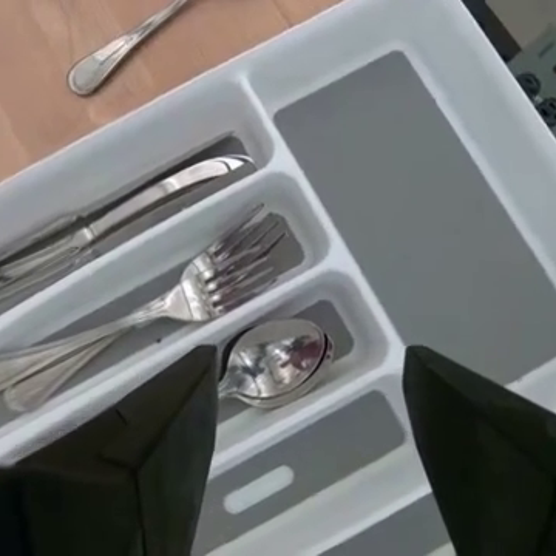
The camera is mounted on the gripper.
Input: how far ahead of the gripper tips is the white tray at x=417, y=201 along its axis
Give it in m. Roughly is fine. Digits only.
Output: 0.20
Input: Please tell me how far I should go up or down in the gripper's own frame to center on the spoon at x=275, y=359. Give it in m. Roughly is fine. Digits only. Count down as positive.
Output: 0.07
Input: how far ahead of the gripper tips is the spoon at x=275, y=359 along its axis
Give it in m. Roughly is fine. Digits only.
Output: 0.14
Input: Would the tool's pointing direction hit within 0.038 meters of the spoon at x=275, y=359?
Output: No
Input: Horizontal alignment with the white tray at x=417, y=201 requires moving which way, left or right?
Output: right
